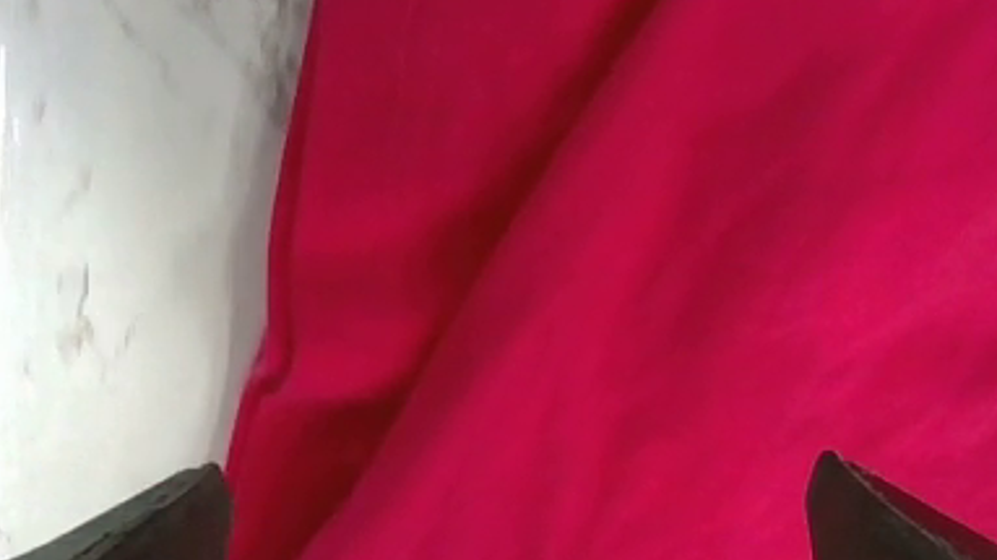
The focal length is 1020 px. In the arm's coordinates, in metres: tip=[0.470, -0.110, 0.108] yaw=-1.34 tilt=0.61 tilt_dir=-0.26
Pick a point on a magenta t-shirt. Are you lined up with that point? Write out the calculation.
Magenta t-shirt: pixel (771, 308)
Spot straight below the gripper: (411, 338)
Gap right in the image ≈ 0.080 m
Gap up in the image ≈ 0.001 m
Image right, in the arm's axes = (cos(yaw), sin(yaw)) = (cos(-1.34), sin(-1.34)) = (0.229, -0.973)
Image up, in the arm's axes = (-sin(yaw), cos(yaw)) = (0.973, 0.229)
Move = gap right × image right + gap up × image up = 0.080 × (0.229, -0.973) + 0.001 × (0.973, 0.229) = (0.019, -0.078) m
New position = tip + move = (0.470, -0.110) + (0.019, -0.078) = (0.489, -0.188) m
Distance to move = √(0.019² + (-0.078)²) = 0.080 m
Lined up (within 0.02 m)? 0.080 ≥ 0.02, so no
